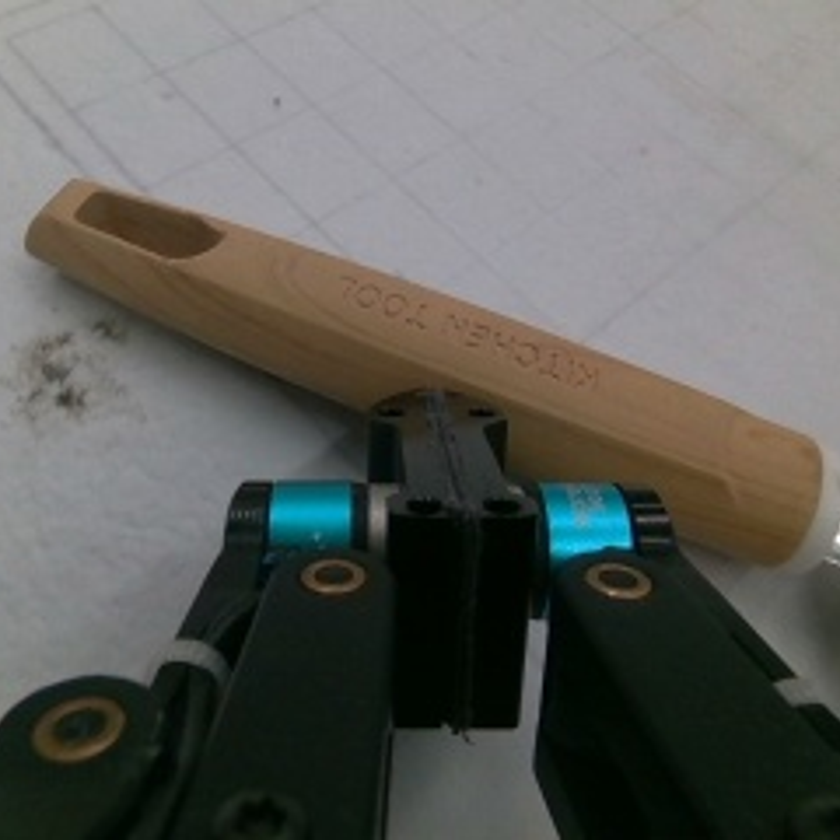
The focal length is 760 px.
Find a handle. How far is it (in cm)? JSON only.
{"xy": [404, 351], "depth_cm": 9.5}
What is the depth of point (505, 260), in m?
0.14
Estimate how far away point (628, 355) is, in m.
0.13
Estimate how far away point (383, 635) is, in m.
0.06
